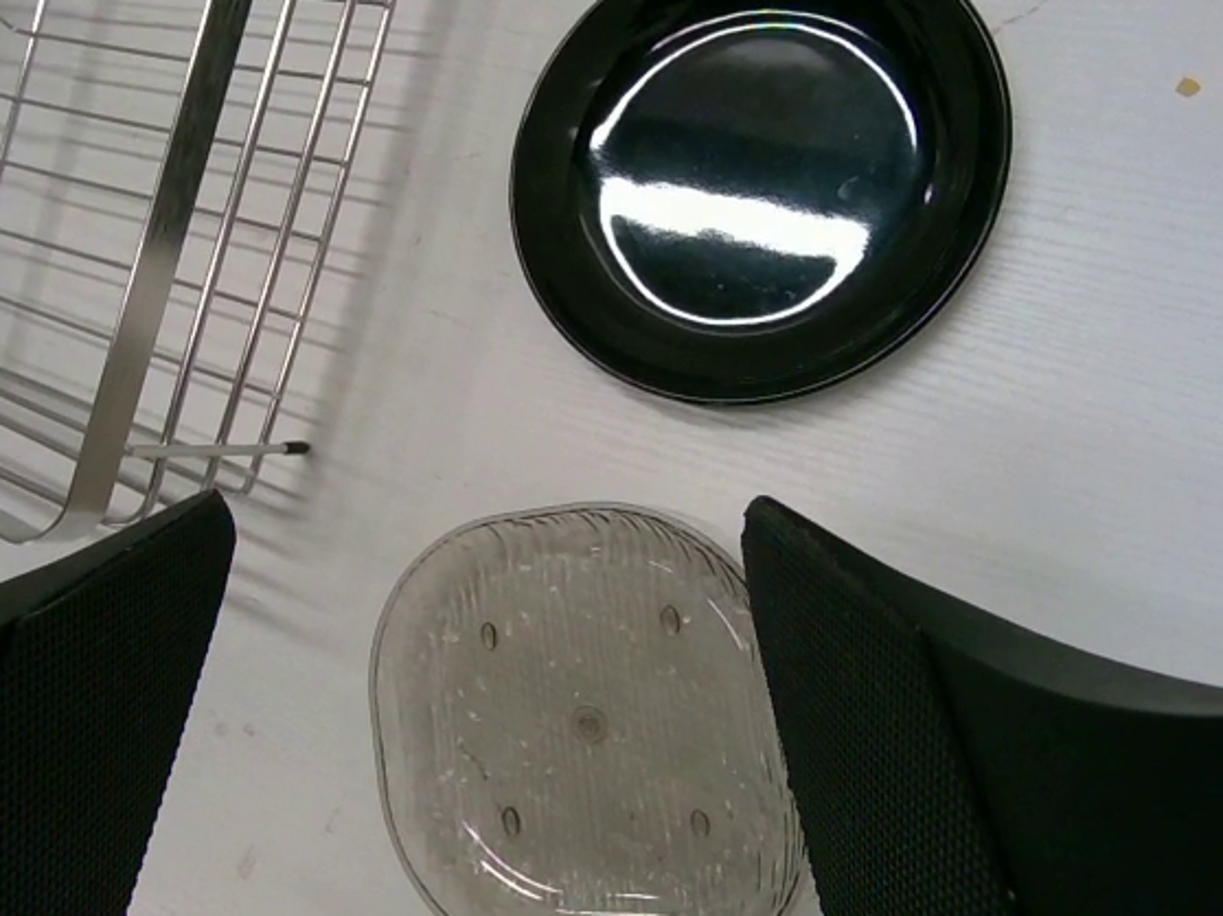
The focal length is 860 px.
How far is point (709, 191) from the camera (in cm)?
27.3
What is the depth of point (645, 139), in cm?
28.2
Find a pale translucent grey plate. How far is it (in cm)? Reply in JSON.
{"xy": [577, 748], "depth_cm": 28.7}
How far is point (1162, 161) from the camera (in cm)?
23.1
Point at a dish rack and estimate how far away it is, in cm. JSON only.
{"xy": [95, 99], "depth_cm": 41.3}
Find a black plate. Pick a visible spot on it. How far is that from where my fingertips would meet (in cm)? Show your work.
Where the fingertips would meet: at (485, 516), depth: about 14.9 cm
Black plate: at (763, 156), depth: about 26.7 cm
Ahead = object depth - fingertip depth = 26.7 - 14.9 = 11.8 cm
Right of the fingertips: about 8.2 cm
Down from the fingertips: about -9.9 cm
Straight-line distance = sqrt(ahead^2 + right^2 + down^2) = sqrt(11.8^2 + 8.2^2 + (-9.9)^2) = 17.4 cm
